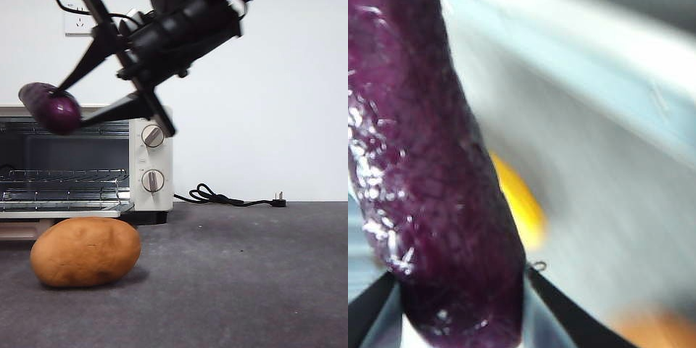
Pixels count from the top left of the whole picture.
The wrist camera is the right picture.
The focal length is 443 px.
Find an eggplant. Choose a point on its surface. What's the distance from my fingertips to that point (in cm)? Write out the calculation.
Where the fingertips would meet: at (464, 277), depth ~ 13.4 cm
Eggplant: at (419, 174), depth ~ 10.6 cm
Ahead = object depth - fingertip depth = 10.6 - 13.4 = -2.8 cm
Right of the fingertips ~ -1.1 cm
Down from the fingertips ~ -3.0 cm
Straight-line distance = sqrt(ahead**2 + right**2 + down**2) = sqrt((-2.8)**2 + (-1.1)**2 + (-3.0)**2) = 4.2 cm
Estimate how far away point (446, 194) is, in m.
0.11
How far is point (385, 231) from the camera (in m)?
0.11
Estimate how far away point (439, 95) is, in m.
0.11
